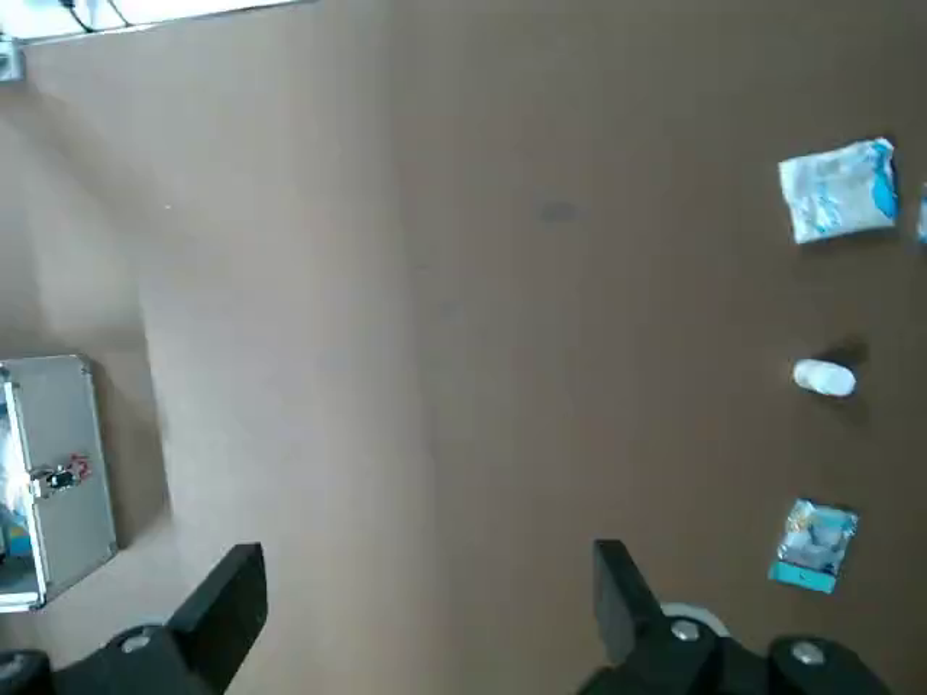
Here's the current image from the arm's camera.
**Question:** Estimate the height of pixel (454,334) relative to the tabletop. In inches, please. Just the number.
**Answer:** 0.0

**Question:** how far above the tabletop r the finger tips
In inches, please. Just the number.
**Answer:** 19.0

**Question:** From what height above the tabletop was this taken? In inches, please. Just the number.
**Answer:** 24.9

